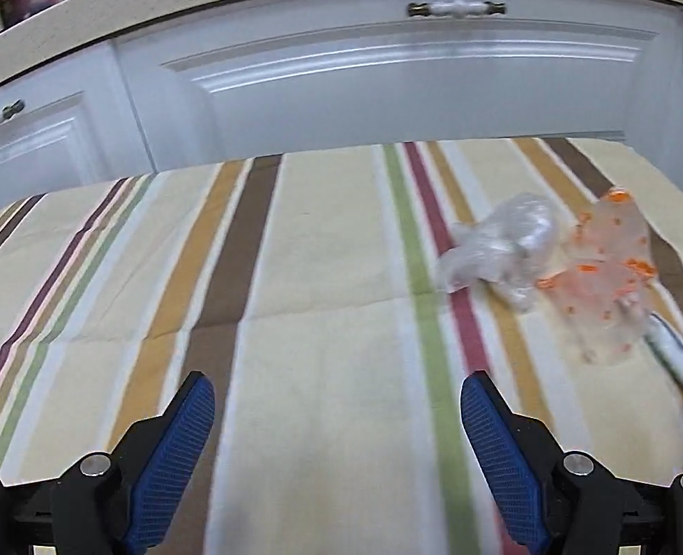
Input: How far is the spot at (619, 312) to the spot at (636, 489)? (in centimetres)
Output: Around 13.8 centimetres, point to point.
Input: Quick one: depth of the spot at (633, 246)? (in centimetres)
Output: Its depth is about 19.3 centimetres.
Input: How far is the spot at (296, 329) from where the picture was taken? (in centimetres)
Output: Approximately 23.1 centimetres.
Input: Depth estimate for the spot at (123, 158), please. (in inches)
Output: I'd estimate 18.9 inches.
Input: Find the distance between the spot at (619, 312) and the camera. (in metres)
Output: I'd say 0.182 metres.
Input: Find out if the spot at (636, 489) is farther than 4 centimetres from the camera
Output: Yep
